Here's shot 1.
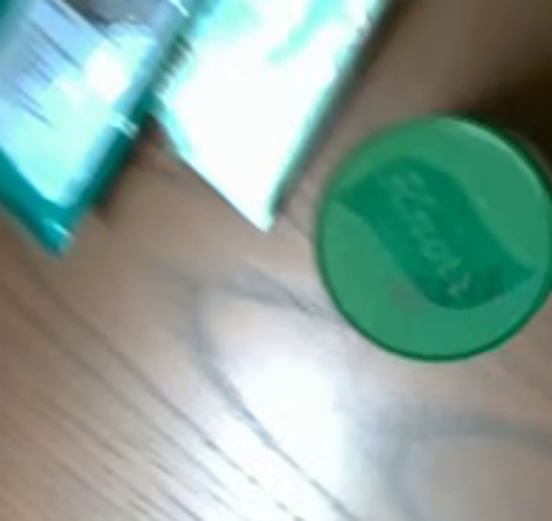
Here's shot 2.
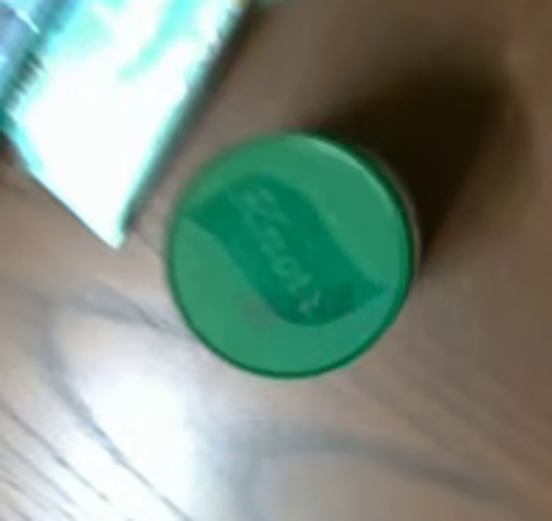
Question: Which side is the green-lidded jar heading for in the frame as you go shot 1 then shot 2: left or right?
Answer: left

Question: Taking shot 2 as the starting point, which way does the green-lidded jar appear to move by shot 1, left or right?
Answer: right

